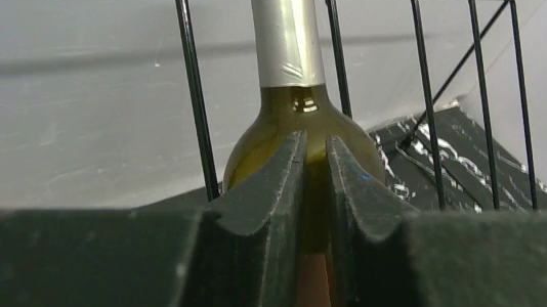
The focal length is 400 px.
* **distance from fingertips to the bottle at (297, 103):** 2.1 centimeters
